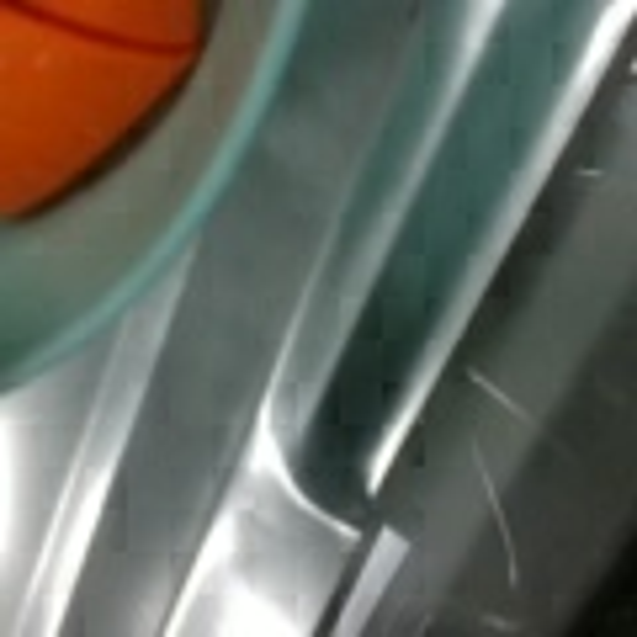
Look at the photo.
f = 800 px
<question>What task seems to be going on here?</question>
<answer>The view is too close to be sure, but it may involve handling the round item or what is in it.</answer>
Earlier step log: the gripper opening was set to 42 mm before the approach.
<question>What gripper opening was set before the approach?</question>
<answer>The gripper opening was set to 42 mm.</answer>
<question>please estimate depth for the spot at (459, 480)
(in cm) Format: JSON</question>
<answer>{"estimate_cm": 19.8}</answer>
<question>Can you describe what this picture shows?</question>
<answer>It is a blurry close-up of shiny metal surfaces with long diagonal edges, a scratched dark area on one side, and part of a round, teal-rimmed item with something orange inside its rim.</answer>
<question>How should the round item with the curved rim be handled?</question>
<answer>Gently, keeping it level.</answer>
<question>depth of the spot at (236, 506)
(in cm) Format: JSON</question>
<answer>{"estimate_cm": 13.8}</answer>
